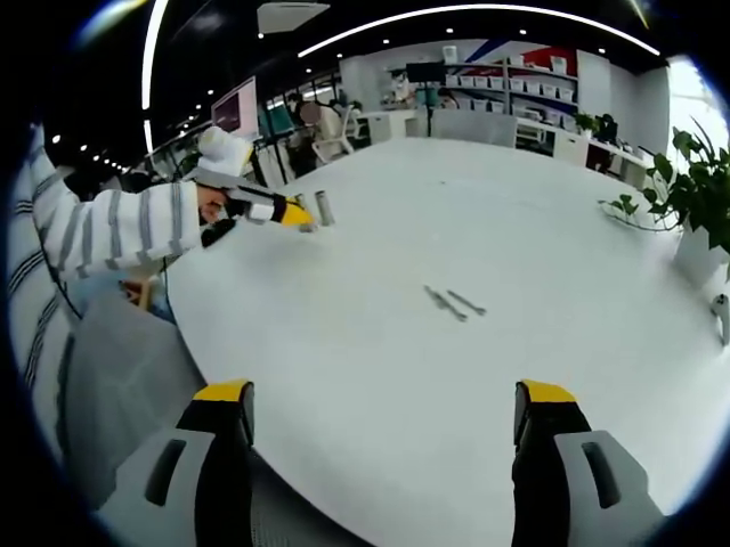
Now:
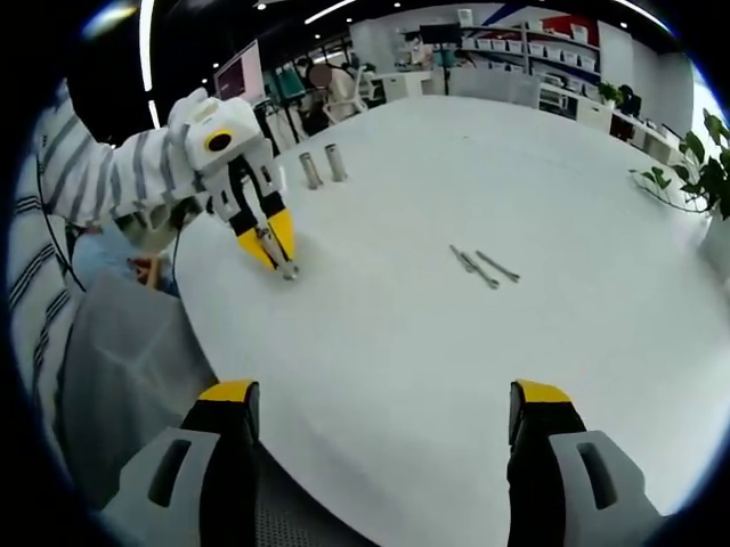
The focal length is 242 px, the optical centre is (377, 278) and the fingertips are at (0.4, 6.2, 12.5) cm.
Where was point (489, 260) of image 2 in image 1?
[459, 297]
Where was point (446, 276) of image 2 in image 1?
[421, 314]
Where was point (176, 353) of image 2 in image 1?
[172, 374]
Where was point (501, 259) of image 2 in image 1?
[469, 296]
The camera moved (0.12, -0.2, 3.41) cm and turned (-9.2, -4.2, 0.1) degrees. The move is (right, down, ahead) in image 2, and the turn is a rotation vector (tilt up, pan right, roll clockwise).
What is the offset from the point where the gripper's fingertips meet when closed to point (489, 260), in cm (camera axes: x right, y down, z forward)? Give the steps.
Same point in image 1: (459, 297)
Lens distortion: too large to triangulate
Depth by eye ≈ 21.5 cm
Right of the camera ≈ 10.8 cm
Down from the camera ≈ -1.7 cm
Offset = (right, down, depth) − fingertips = (10.8, -1.7, 21.5) − (0.4, 6.2, 12.5) = (10.4, -7.9, 9.0) cm
Between the fingers? no
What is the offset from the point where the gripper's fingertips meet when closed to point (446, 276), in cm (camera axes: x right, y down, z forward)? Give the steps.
Same point in image 1: (421, 314)
Lens distortion: small
Corrected for the turn = (421, 314) rotated by (9.2, 4.2, -0.1) degrees = (439, 275)
Parallax in x = 439 − 446 = -7 px, too small to triangulate
Depth by eye ≈ 21.7 cm
Right of the camera ≈ 6.4 cm
Down from the camera ≈ -0.2 cm
Offset = (right, down, depth) − fingertips = (6.4, -0.2, 21.7) − (0.4, 6.2, 12.5) = (6.0, -6.4, 9.2) cm
Between the fingers? no
